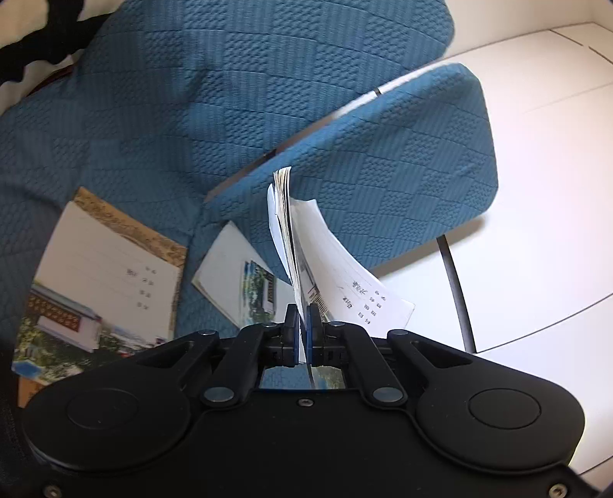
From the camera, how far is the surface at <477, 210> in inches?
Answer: 22.1 in
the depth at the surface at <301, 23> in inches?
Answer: 11.9 in
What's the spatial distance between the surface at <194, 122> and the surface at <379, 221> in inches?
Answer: 15.6 in
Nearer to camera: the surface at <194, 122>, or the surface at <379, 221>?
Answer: the surface at <194, 122>
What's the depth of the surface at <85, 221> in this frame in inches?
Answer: 9.9 in
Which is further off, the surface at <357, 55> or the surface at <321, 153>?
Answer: the surface at <321, 153>
